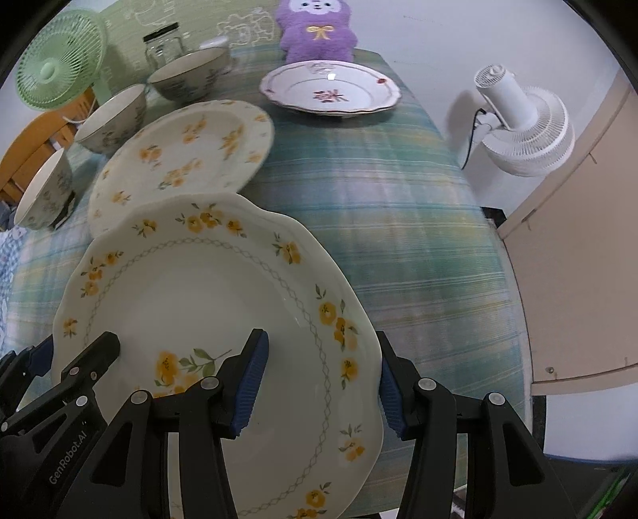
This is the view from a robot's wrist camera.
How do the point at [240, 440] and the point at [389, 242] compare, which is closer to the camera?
I'd say the point at [240, 440].
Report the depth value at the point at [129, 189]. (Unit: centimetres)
The depth is 19.2 centimetres.
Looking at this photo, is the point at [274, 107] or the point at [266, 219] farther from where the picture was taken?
The point at [274, 107], by depth.
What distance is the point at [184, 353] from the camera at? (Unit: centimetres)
I'd estimate 12.1 centimetres.
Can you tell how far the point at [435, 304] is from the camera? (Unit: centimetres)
16.7 centimetres, roughly.
